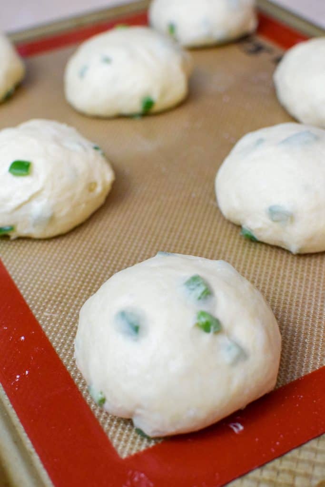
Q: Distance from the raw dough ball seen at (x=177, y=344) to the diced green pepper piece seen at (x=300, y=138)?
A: 11.9 cm.
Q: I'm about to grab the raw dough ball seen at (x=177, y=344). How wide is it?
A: 7.2 cm.
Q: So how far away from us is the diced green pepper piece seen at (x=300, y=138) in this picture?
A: 33.5 cm.
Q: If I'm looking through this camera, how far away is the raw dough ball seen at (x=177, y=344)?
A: 26.8 cm.
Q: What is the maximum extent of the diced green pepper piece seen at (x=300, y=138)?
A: 1.7 cm.
